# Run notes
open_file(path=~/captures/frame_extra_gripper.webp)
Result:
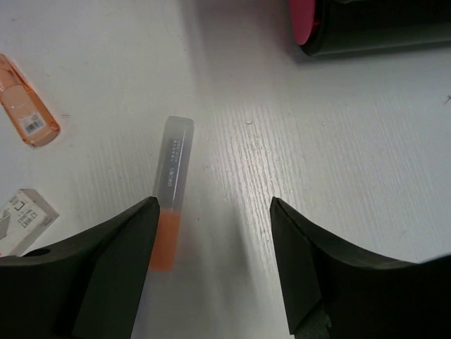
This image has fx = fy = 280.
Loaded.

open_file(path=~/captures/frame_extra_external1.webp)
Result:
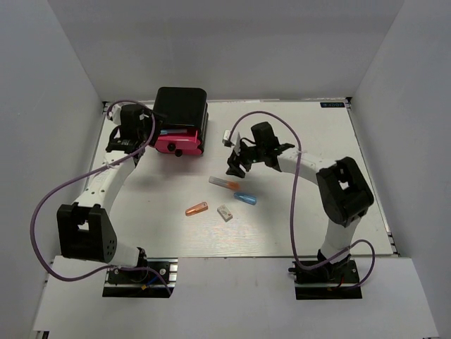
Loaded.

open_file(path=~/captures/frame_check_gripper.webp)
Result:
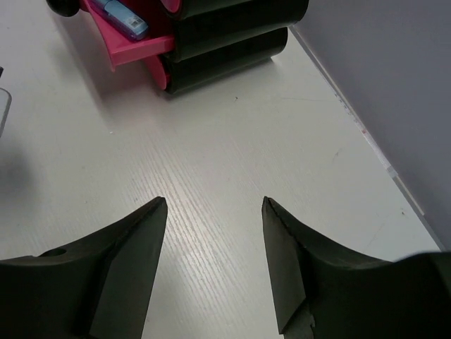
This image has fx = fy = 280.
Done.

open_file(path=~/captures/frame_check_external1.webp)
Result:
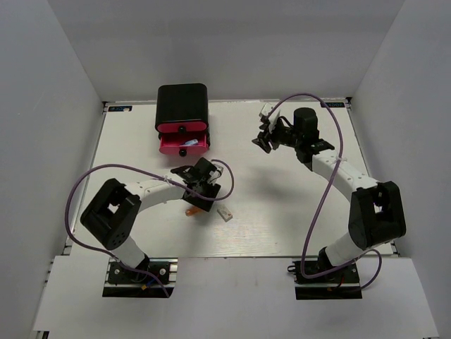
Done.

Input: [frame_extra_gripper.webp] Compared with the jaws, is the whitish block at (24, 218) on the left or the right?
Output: Left, as far as I can tell.
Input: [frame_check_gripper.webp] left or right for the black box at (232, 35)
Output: Easy: right.
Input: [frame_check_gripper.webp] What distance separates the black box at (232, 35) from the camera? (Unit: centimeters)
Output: About 31.8 cm from the camera.
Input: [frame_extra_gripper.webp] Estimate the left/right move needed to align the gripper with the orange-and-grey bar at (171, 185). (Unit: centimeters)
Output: About 3.5 cm left.
